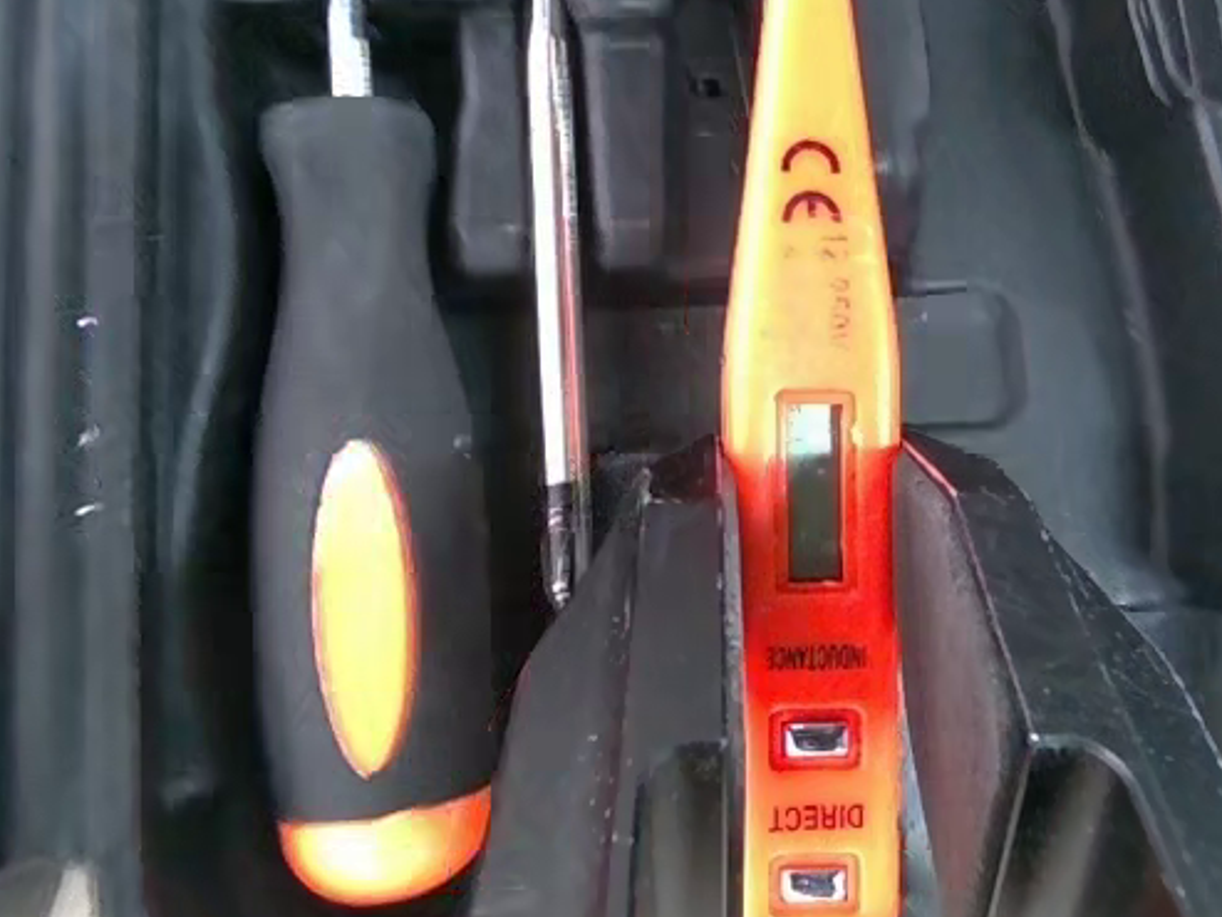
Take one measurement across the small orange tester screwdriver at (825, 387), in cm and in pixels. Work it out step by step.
Real size ≈ 1.6 cm
Endpoints: (722, 387), (898, 387)
Size in pixels = 898 − 722 = 176 px
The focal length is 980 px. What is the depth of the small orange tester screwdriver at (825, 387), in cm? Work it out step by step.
Distance = focal length × real size / size in pixels = 980 × 1.6 / 176 = 8.9 cm
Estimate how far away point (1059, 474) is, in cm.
12.7
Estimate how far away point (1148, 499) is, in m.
0.128
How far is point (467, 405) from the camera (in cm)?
10.5
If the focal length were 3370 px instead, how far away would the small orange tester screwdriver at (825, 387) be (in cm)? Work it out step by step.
Distance = focal length × real size / size in pixels = 3370 × 1.6 / 176 = 30.6 cm
